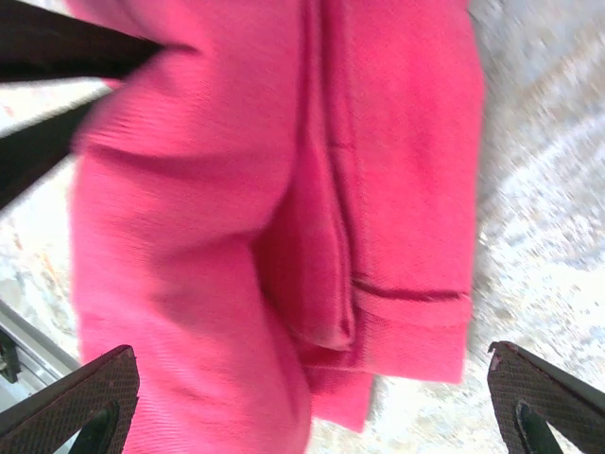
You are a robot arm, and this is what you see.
Q: Depth estimate for pixel (140, 26), please. A rough figure will do. Spell it out.
A: nine centimetres
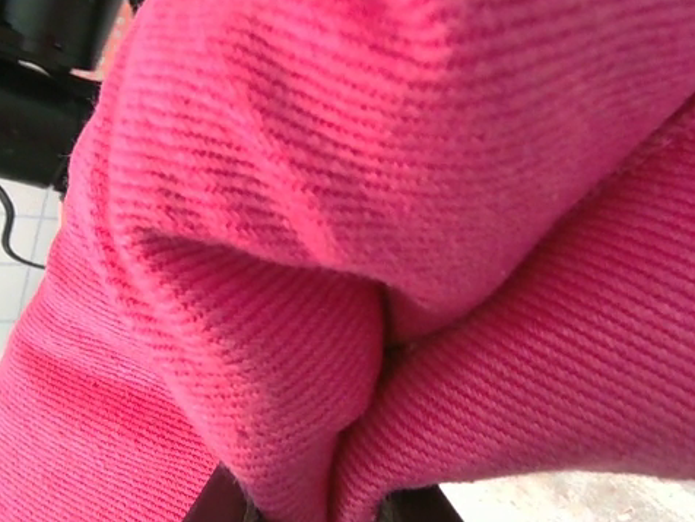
Q: Depth estimate for pixel (400, 364), please. A rough figure will do. Spell it out.
A: seven centimetres
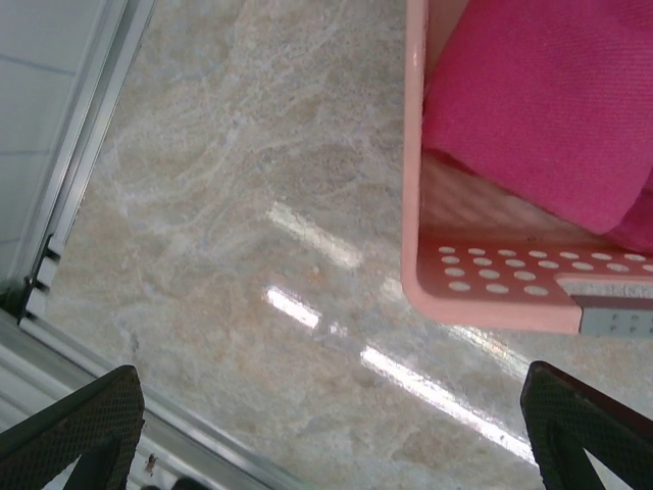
Q: Depth estimate for pixel (482, 385), please. A rough figure will do. Spell it out.
A: twenty-five centimetres
